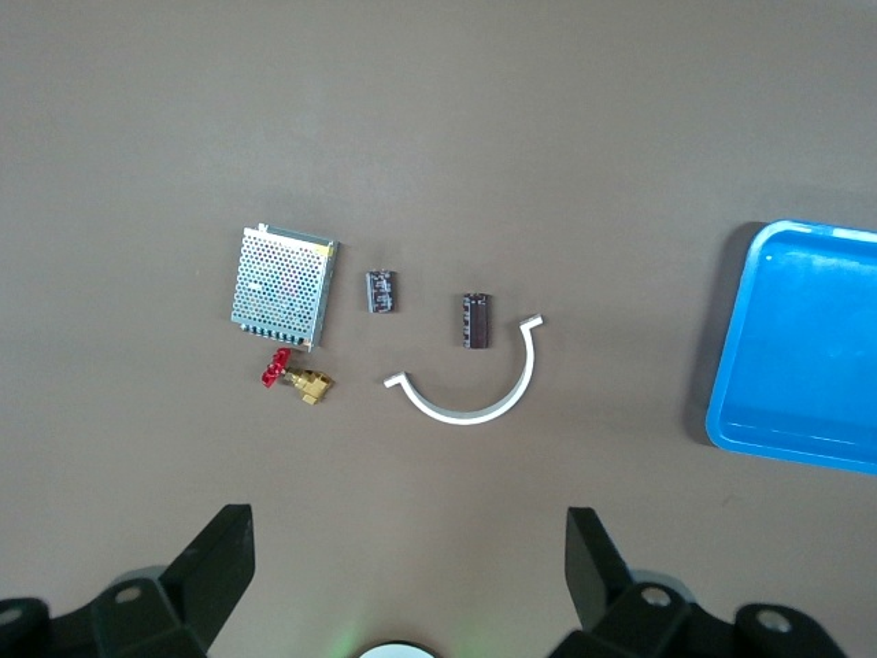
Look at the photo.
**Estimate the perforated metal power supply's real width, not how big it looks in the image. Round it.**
approximately 4in

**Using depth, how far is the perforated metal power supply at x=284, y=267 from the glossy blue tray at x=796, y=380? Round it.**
approximately 24in

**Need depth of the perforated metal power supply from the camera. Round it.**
approximately 24in

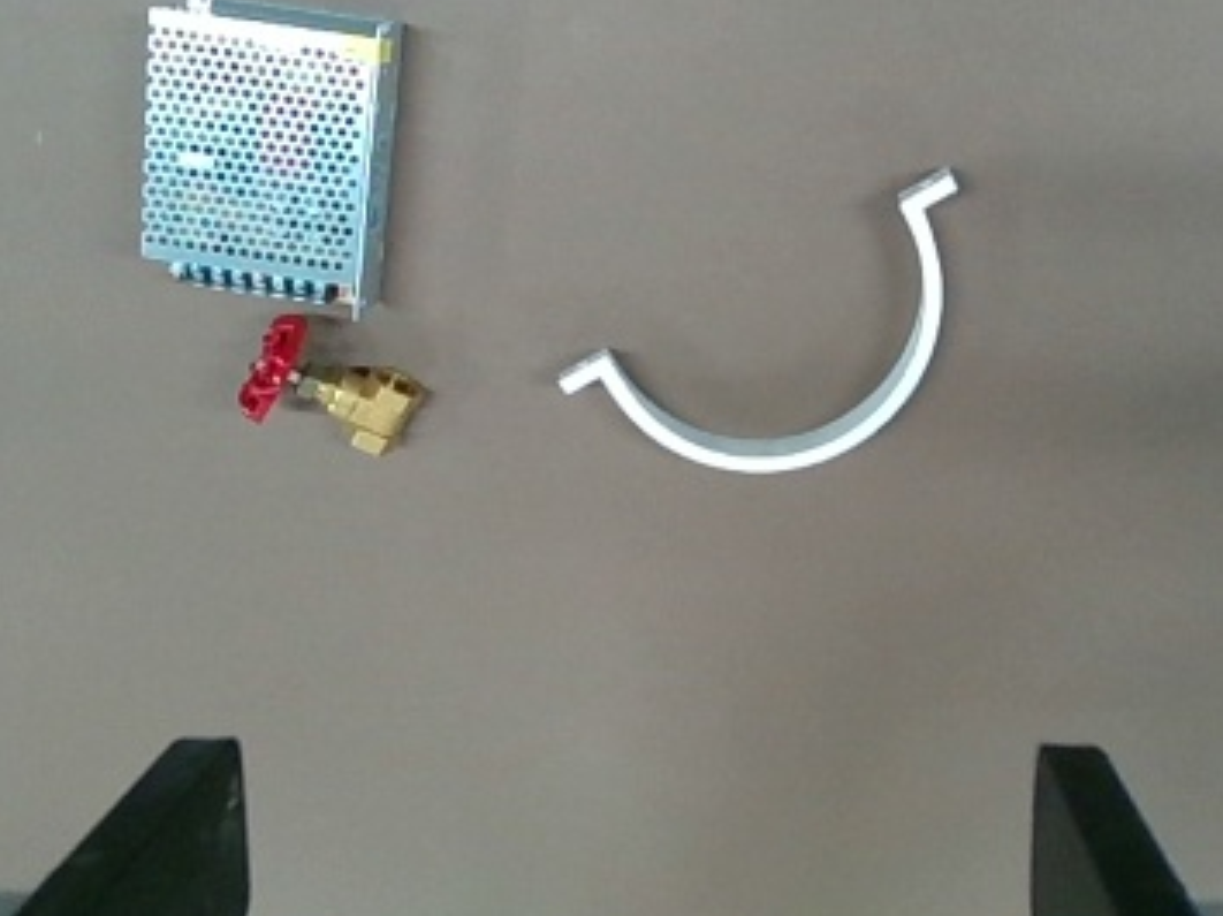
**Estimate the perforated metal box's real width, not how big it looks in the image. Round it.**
approximately 4in

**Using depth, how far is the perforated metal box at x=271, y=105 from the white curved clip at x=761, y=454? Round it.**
approximately 10in

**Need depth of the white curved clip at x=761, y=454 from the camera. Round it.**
approximately 24in

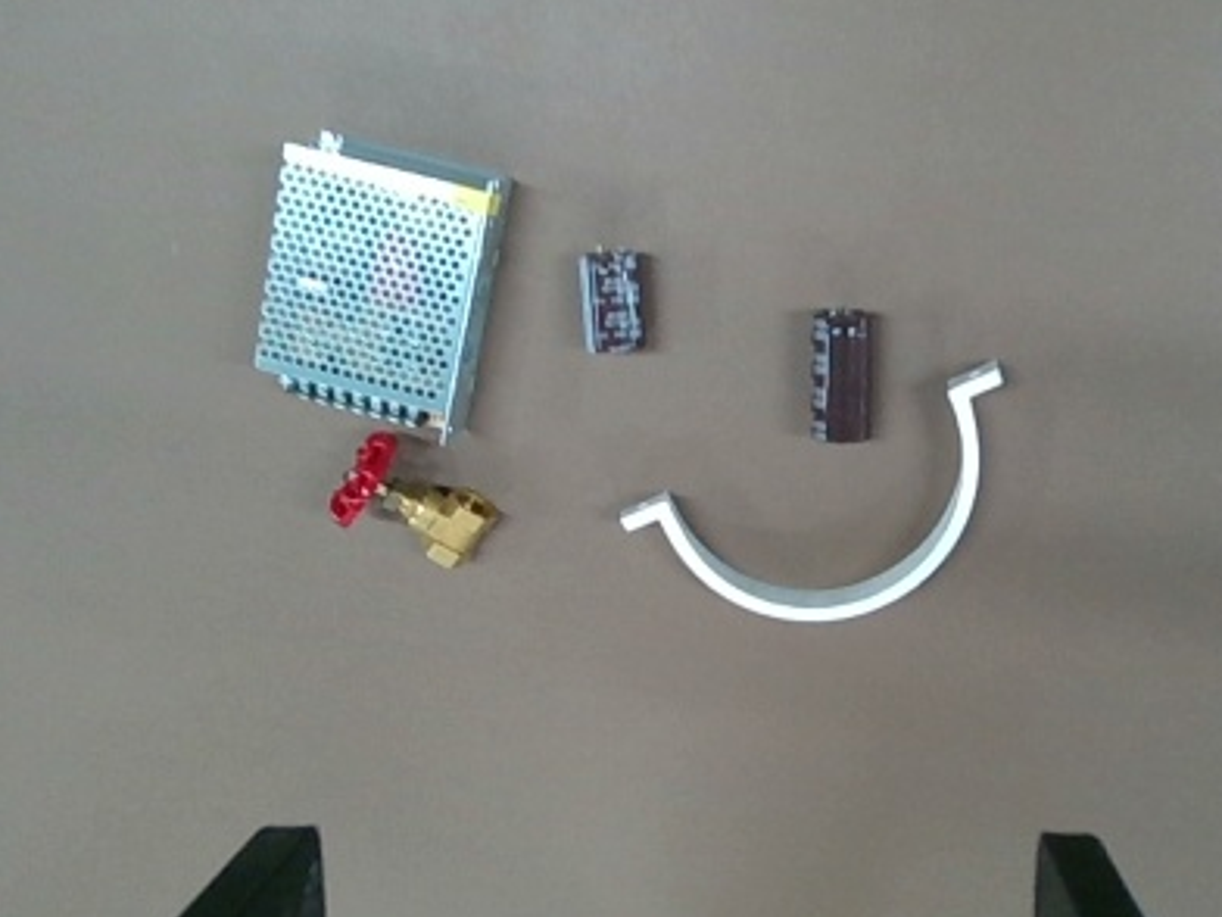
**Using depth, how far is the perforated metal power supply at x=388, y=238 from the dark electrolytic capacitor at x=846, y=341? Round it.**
approximately 9in

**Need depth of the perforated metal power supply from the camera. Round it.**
approximately 22in

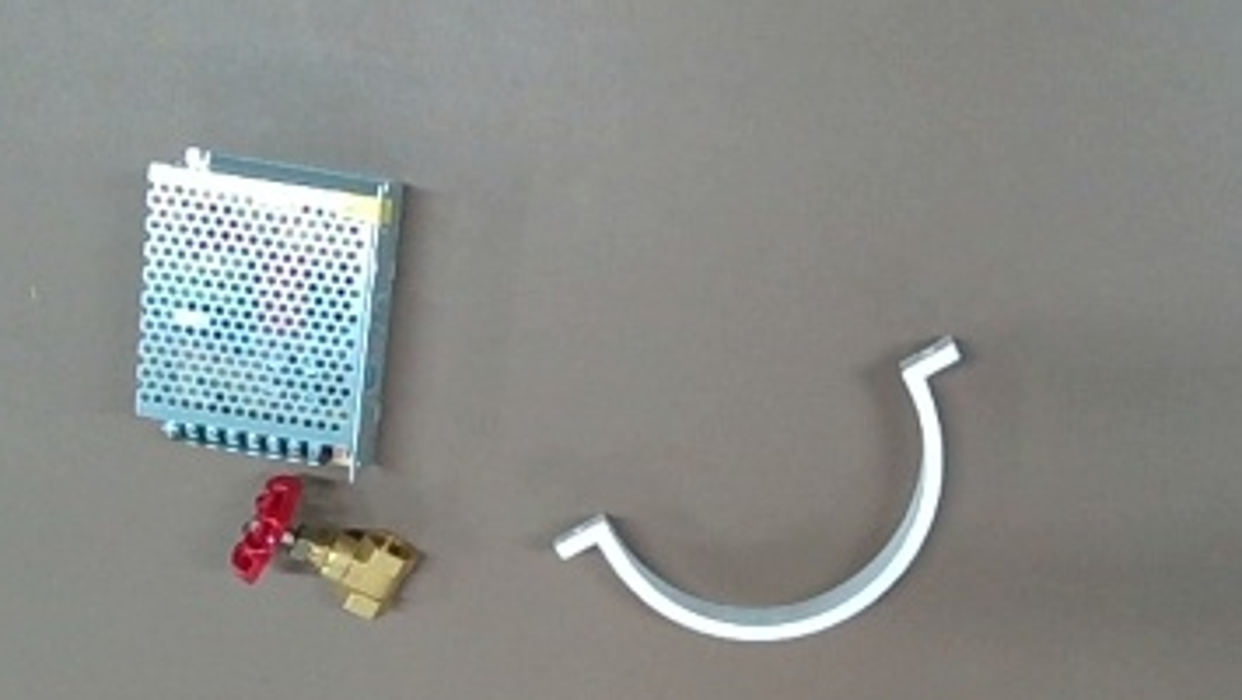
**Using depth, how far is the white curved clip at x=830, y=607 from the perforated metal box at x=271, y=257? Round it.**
approximately 11in

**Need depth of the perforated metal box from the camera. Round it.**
approximately 23in

